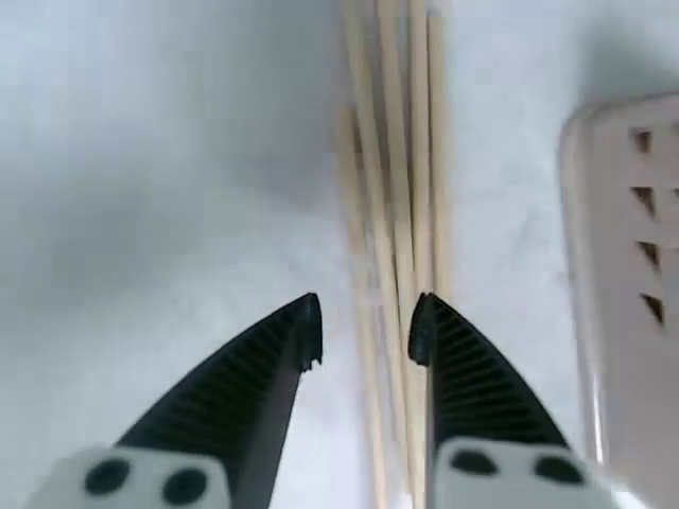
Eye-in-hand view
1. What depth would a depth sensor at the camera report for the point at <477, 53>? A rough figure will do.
around 18cm
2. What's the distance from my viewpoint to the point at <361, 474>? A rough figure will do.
around 19cm
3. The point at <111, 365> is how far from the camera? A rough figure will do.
around 18cm
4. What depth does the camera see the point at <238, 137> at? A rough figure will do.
around 17cm
